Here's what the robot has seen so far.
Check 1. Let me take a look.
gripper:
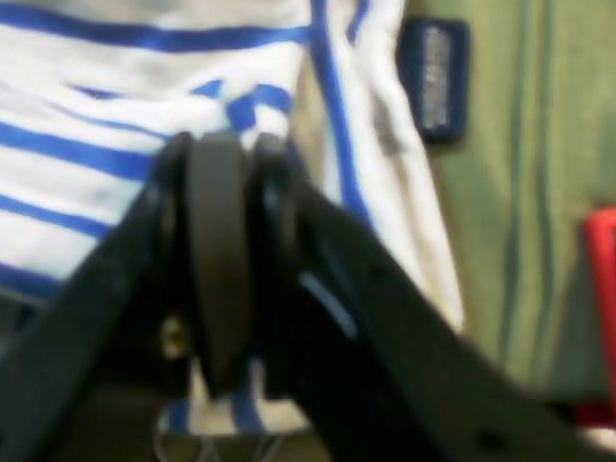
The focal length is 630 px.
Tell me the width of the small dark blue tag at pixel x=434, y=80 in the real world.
1.8 centimeters
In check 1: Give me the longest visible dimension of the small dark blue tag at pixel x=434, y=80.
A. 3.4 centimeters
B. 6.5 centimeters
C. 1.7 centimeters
A.
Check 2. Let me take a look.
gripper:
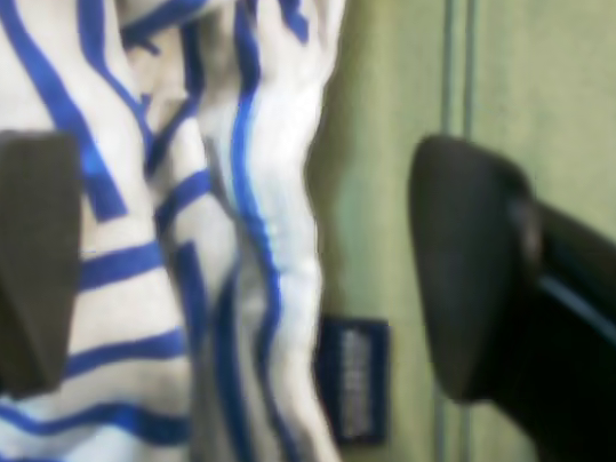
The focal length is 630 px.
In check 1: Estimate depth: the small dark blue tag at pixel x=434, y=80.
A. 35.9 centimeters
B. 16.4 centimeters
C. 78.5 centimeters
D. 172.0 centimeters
B.
